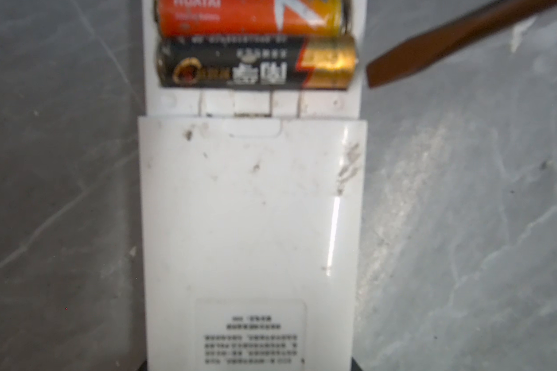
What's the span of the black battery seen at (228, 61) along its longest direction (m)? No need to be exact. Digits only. 0.05
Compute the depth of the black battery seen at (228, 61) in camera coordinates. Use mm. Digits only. 69
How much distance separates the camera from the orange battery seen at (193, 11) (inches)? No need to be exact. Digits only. 3
